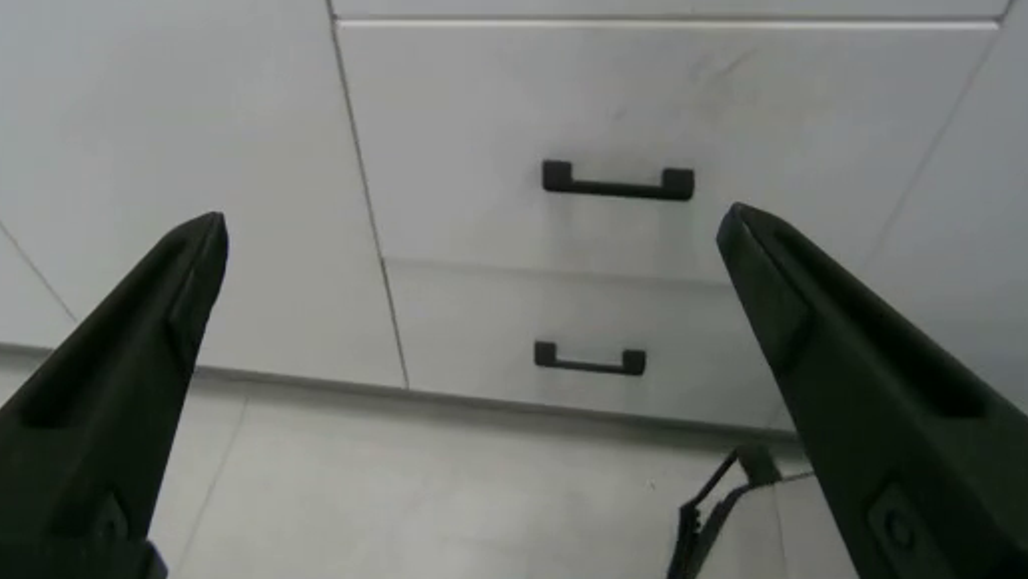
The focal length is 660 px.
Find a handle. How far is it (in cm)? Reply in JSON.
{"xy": [675, 190], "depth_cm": 45.4}
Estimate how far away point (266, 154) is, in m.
0.51
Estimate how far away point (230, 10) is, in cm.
42.9
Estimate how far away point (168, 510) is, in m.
0.77
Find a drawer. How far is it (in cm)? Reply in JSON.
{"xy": [799, 110], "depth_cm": 41.7}
